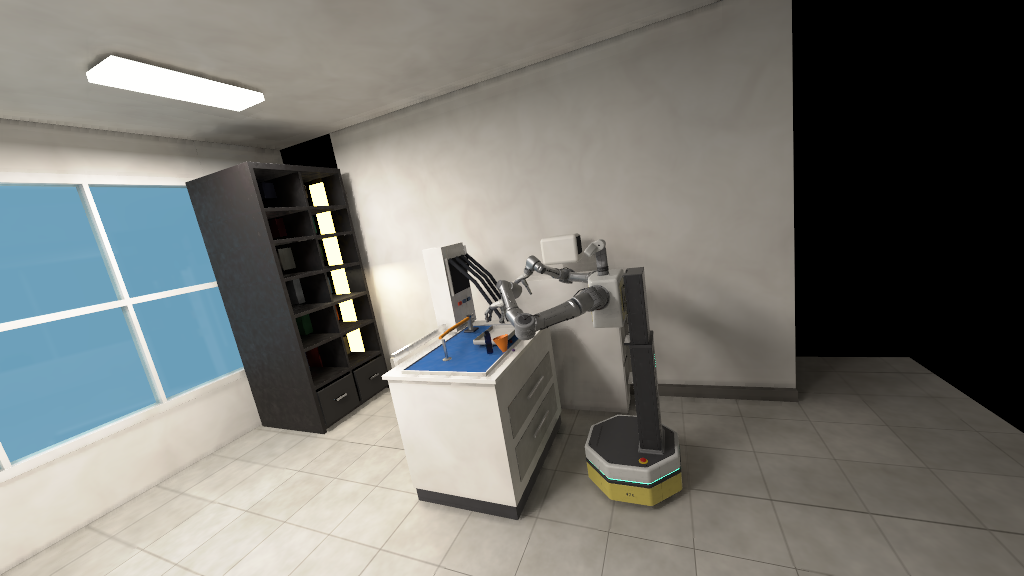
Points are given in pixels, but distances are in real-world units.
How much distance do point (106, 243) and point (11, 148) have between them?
2.412 ft

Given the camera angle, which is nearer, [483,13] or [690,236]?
[483,13]

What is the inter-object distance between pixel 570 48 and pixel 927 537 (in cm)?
343.6

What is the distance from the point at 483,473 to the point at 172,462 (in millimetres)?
2949

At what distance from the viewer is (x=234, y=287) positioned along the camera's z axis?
3.352 metres

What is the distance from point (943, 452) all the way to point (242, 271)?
513.7cm

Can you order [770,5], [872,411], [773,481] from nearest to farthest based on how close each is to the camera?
1. [773,481]
2. [770,5]
3. [872,411]

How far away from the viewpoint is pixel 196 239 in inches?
143.38

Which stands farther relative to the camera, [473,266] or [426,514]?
[473,266]

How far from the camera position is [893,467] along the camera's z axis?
2013mm

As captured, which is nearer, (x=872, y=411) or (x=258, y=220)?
(x=872, y=411)

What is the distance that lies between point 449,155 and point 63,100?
8.242 feet

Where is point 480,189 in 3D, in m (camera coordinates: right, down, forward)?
(-0.290, -0.907, 3.333)

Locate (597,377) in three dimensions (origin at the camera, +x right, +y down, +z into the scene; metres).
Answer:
(0.698, 0.731, 2.956)

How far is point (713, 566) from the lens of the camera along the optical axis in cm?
164.3

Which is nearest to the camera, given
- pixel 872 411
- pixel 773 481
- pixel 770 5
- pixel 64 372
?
pixel 773 481

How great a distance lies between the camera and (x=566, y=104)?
288.5 cm

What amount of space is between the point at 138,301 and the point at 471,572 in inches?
131.56

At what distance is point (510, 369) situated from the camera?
2.084 metres

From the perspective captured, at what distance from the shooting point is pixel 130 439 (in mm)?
2861

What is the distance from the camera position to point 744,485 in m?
2.053

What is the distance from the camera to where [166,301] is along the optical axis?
3.391m

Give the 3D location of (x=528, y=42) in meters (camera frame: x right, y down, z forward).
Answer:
(0.115, -1.717, 2.531)
